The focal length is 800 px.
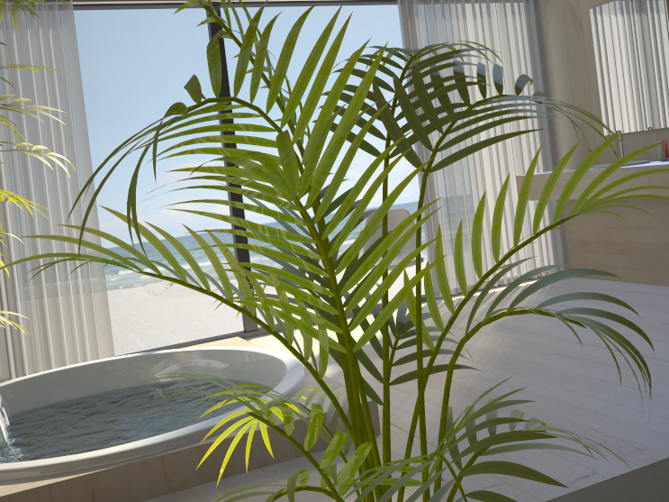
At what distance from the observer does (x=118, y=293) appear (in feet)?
48.3

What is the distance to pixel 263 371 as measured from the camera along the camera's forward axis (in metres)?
3.71

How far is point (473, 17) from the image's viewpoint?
5.40 metres

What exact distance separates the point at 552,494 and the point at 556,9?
4274 millimetres

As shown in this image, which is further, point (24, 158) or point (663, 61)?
point (663, 61)

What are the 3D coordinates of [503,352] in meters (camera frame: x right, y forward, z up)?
(0.80, 3.81, -0.48)

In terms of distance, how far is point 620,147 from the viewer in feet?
16.6

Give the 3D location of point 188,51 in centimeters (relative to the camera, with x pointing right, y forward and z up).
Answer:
(-276, 1487, 376)

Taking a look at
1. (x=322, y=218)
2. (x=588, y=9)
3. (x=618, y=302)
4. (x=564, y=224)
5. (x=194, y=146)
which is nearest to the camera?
(x=618, y=302)

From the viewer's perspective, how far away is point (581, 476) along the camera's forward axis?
231 centimetres

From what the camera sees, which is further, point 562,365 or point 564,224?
point 564,224

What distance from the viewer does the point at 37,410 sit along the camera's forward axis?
376 centimetres

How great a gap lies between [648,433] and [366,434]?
1620 millimetres

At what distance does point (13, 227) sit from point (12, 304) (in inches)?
16.0

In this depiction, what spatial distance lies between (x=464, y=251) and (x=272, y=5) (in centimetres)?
208

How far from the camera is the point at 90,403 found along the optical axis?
3.77 metres

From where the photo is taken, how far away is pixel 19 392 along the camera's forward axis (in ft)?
12.4

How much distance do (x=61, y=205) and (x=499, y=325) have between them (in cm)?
249

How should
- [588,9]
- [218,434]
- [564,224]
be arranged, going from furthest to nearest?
[564,224] → [588,9] → [218,434]

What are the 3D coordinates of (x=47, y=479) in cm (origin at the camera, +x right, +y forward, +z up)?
(-86, 248, -68)

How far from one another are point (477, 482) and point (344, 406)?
117 centimetres

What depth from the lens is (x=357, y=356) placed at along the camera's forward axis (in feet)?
4.49

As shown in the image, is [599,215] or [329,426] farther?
[599,215]
